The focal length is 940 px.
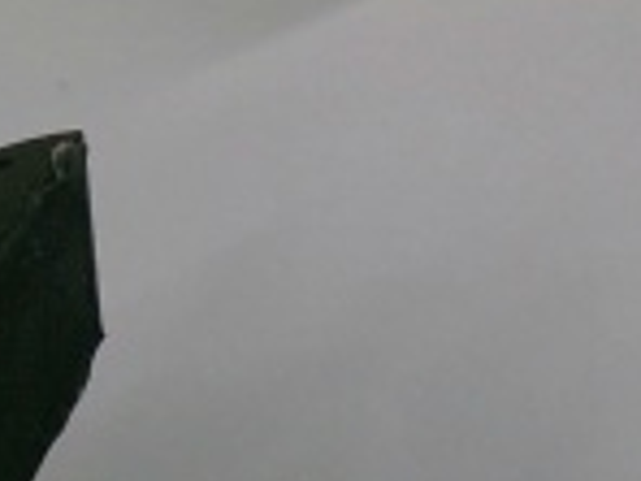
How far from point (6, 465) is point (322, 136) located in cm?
14.3

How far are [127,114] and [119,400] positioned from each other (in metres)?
0.07

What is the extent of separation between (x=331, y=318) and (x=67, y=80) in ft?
0.29

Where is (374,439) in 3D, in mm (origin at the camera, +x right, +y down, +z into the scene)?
(10, 36, 172)

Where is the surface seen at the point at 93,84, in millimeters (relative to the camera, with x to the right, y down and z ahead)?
(-53, -37, 221)

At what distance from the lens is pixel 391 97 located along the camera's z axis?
0.22 meters

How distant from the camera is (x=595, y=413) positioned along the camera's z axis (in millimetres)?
177

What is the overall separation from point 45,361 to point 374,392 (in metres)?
0.10

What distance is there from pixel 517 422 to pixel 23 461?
0.363 feet

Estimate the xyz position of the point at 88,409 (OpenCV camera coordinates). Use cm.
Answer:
(-4.1, 3.0, 17.2)

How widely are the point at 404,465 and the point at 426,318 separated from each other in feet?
0.10

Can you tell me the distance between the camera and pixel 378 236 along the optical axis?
19.9 centimetres

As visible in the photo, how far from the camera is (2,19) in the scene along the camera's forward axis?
232 mm

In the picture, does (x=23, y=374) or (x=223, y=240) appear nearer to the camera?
(x=23, y=374)

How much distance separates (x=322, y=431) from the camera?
17.2 centimetres

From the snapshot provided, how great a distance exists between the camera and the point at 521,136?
0.22 m

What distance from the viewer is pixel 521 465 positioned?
0.559 ft

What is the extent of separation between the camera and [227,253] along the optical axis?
19.4cm

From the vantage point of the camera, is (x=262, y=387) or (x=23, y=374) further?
(x=262, y=387)

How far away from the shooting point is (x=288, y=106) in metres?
0.22
